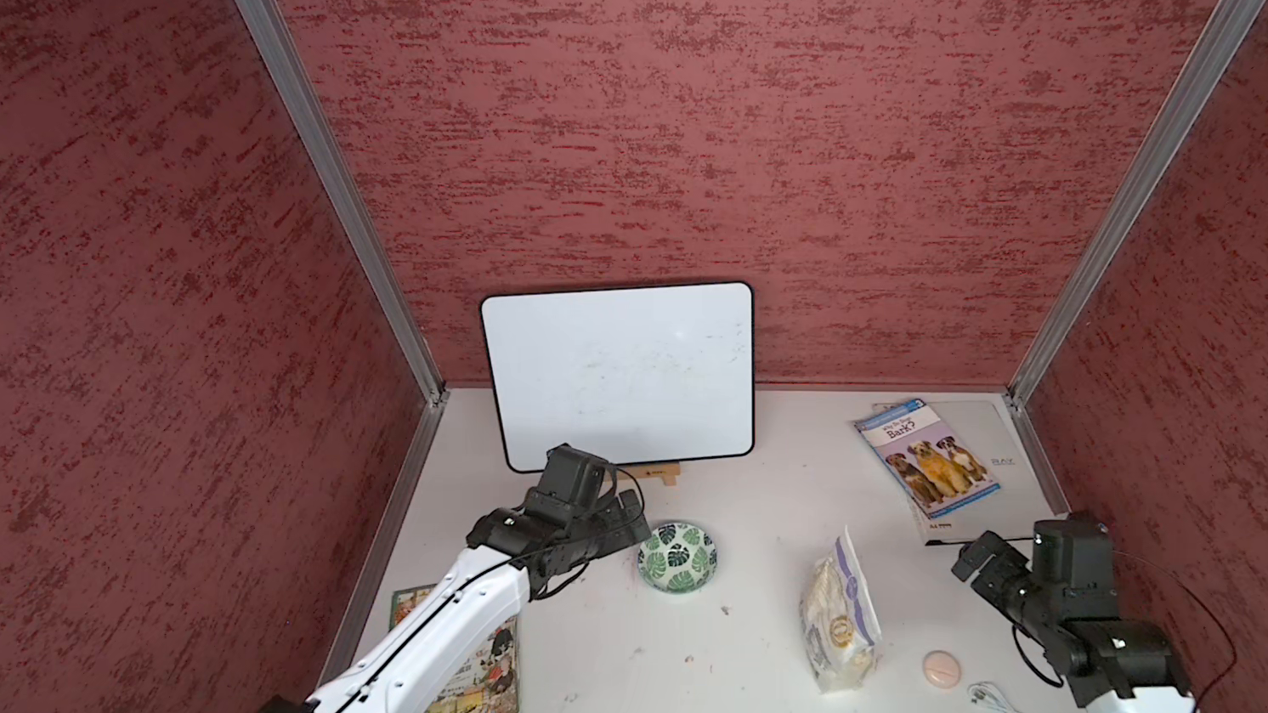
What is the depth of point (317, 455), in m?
0.90
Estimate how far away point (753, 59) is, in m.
0.81
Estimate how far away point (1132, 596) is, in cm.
94.7
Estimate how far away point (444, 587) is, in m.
0.51
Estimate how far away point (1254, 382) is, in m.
0.75
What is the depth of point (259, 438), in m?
0.78
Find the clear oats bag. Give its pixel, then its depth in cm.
(842, 630), 76.7 cm
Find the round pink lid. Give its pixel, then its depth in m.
(942, 668), 0.871 m
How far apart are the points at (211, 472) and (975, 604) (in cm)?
88.5
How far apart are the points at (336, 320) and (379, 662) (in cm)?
69.0
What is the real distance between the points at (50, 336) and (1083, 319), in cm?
136.0
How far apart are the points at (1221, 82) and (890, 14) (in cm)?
44.9
